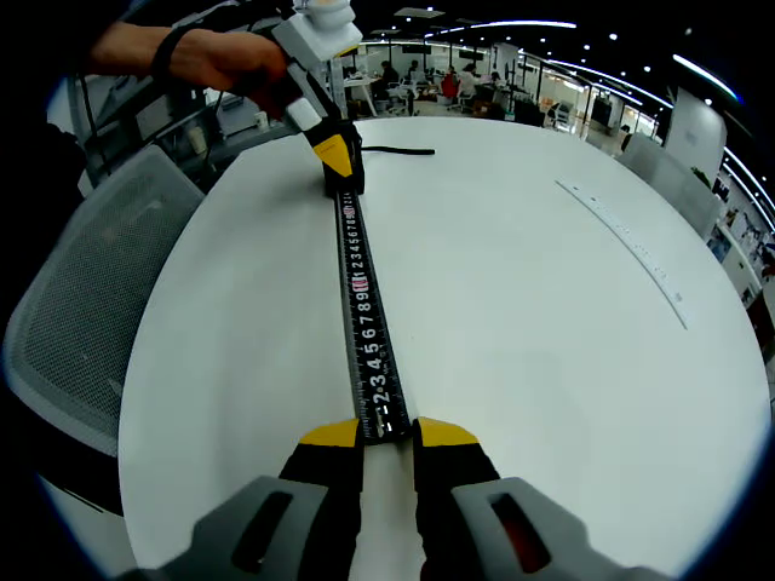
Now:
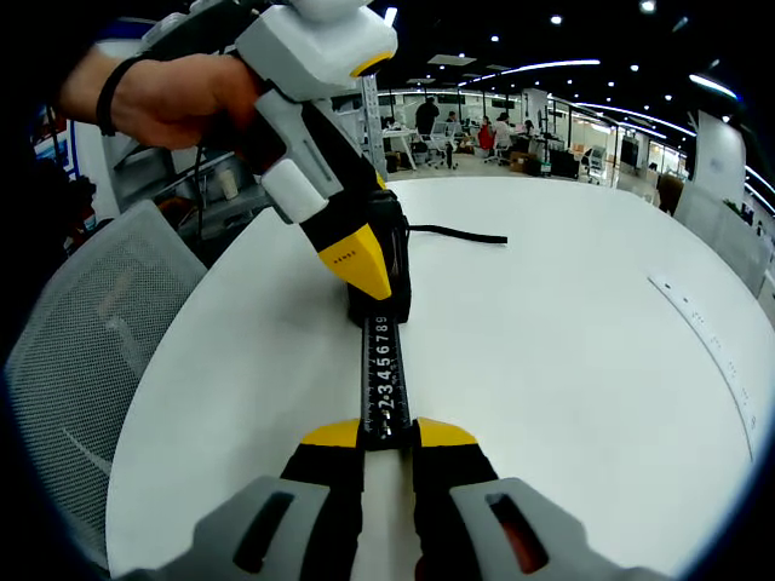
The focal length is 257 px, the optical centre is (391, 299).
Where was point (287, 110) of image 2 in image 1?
[302, 74]
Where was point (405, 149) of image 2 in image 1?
[365, 97]
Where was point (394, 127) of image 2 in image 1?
[355, 77]
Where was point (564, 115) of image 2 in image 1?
[535, 70]
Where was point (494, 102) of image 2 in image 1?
[461, 53]
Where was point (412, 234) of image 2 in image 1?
[368, 153]
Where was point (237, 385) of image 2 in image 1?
[253, 240]
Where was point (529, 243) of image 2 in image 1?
[456, 157]
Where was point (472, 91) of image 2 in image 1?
[439, 42]
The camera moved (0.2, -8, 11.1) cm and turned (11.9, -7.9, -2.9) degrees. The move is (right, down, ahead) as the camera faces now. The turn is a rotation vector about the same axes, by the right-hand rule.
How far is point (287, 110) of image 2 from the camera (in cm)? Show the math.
In image 1: (302, 74)
Lens distortion: too large to triangulate
Depth ≈ 9.2 cm
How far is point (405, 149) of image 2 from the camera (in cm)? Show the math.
In image 1: (365, 97)
Lens distortion: too large to triangulate
Depth ≈ 373.9 cm
